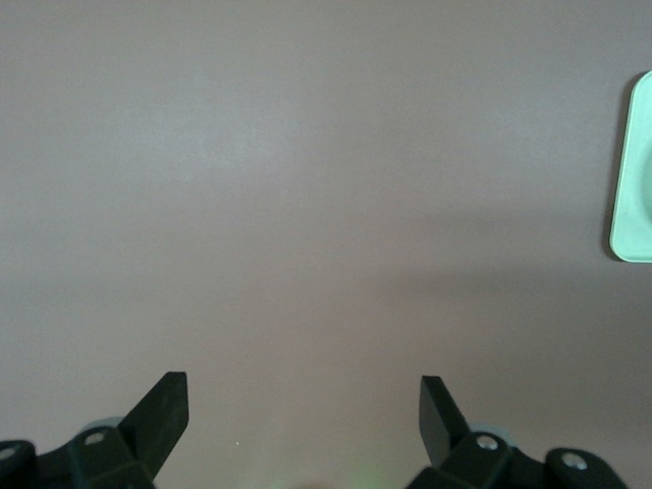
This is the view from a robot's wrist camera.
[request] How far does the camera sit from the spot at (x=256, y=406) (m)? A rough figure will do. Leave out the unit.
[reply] 0.65
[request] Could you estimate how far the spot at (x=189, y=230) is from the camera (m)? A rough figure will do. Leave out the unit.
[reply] 0.60
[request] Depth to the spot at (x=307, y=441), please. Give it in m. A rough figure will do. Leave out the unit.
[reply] 0.66
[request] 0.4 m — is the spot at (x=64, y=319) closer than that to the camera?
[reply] no
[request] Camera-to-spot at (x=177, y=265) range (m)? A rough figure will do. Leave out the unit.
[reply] 0.62
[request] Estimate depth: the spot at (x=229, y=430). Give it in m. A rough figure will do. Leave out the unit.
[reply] 0.66
